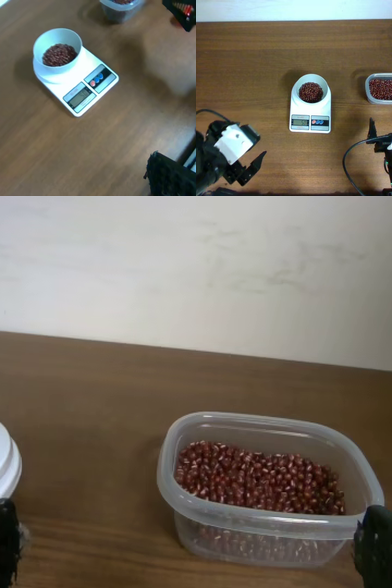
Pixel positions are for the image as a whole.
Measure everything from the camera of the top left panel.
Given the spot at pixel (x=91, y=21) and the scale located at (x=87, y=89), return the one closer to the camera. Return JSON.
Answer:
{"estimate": "scale located at (x=87, y=89)"}
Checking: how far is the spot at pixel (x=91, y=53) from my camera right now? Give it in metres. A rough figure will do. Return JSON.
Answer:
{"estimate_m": 0.49}
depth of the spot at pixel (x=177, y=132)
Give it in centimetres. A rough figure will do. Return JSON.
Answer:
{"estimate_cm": 43}
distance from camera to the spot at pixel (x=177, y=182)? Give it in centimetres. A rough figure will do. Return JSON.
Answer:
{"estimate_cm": 8}
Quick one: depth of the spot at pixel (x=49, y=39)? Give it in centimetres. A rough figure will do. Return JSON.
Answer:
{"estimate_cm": 45}
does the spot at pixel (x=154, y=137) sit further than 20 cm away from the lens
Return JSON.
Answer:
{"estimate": true}
